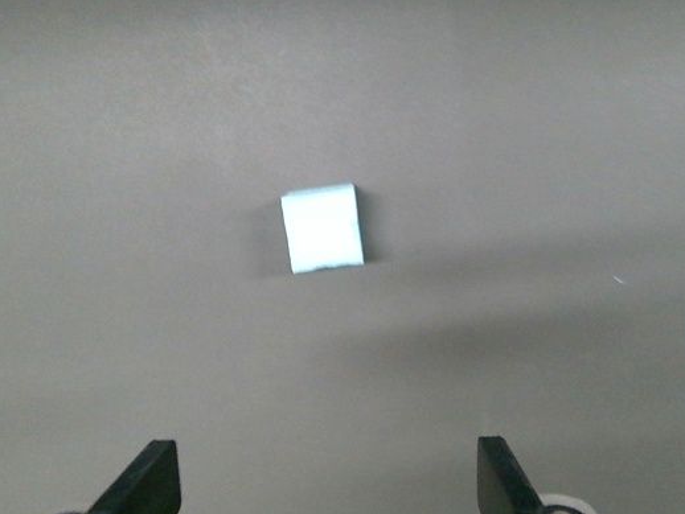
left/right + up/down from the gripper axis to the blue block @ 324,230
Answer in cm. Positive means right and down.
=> [-2, -8]
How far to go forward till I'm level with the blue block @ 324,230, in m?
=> 0.26
